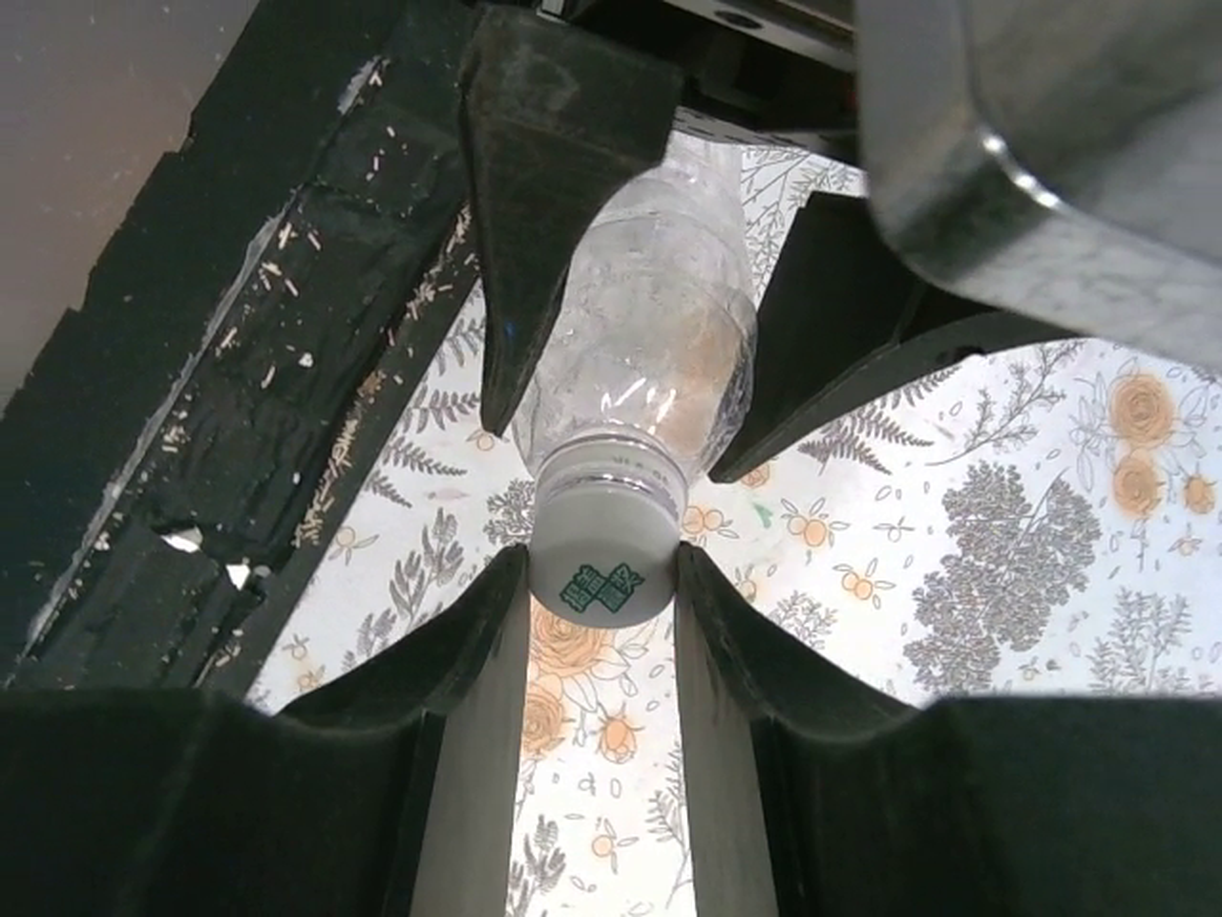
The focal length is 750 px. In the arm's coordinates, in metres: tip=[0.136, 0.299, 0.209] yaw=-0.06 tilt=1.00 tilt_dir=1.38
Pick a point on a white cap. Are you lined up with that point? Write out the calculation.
White cap: pixel (613, 495)
Spot straight below the gripper: (604, 563)
Gap right in the picture ≈ 0.000 m
Gap up in the picture ≈ 0.013 m
Picture right, in the arm's axes = (cos(yaw), sin(yaw)) = (cos(-0.06), sin(-0.06)) = (0.998, -0.060)
Picture up, in the arm's axes = (-sin(yaw), cos(yaw)) = (0.060, 0.998)
Move = gap right · picture right + gap up · picture up = 0.000 · (0.998, -0.060) + 0.013 · (0.060, 0.998) = (0.001, 0.013) m
Target = tip + move = (0.136, 0.299) + (0.001, 0.013) = (0.137, 0.312) m
Length of the move = √(0.001² + 0.013²) = 0.013 m
Lined up (within 0.02 m)? 0.013 < 0.02, so yes
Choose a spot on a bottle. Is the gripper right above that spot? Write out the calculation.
Bottle: pixel (638, 396)
Spot straight below the gripper: (604, 563)
Gap right in the picture ≈ 0.009 m
Gap up in the picture ≈ 0.036 m
Picture right, in the arm's axes = (cos(yaw), sin(yaw)) = (cos(-0.06), sin(-0.06)) = (0.998, -0.060)
Picture up, in the arm's axes = (-sin(yaw), cos(yaw)) = (0.060, 0.998)
Move = gap right · picture right + gap up · picture up = 0.009 · (0.998, -0.060) + 0.036 · (0.060, 0.998) = (0.011, 0.035) m
Target = tip + move = (0.136, 0.299) + (0.011, 0.035) = (0.147, 0.334) m
Length of the move = √(0.011² + 0.035²) = 0.037 m
Lined up (within 0.02 m)? 0.037 ≥ 0.02, so no
